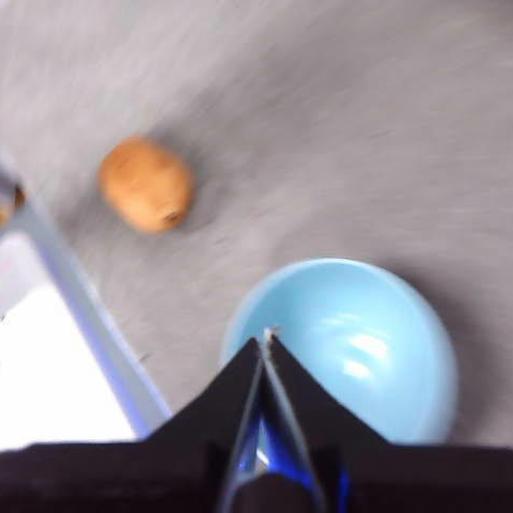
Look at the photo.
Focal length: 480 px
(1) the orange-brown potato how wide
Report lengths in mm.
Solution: 79 millimetres
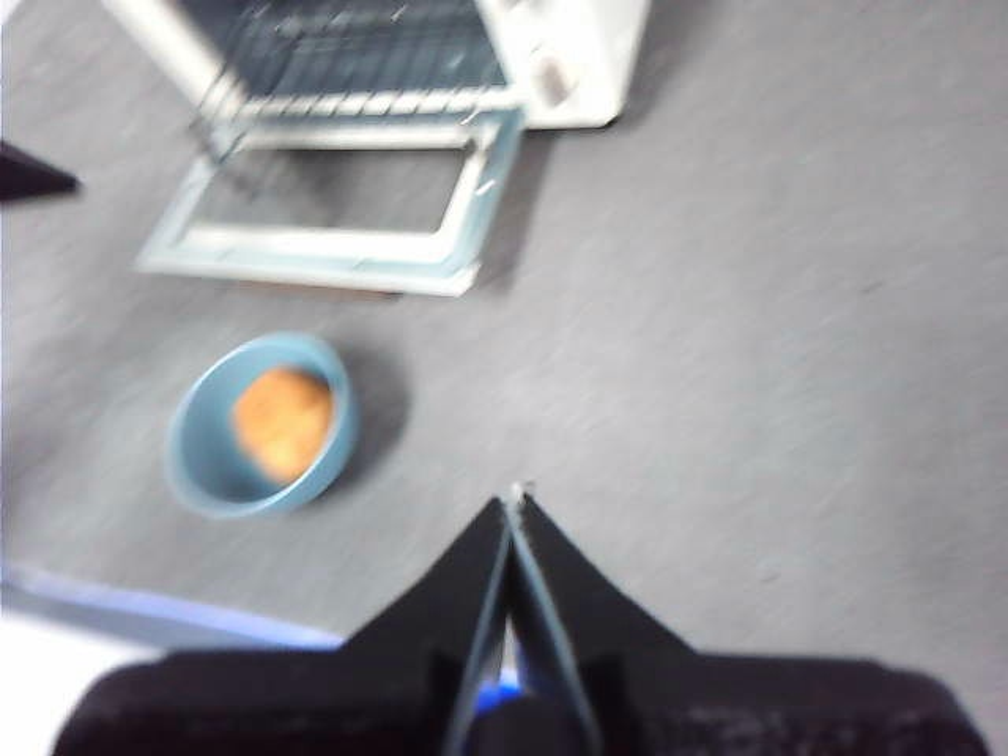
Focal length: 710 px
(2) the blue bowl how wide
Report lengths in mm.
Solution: 124 millimetres
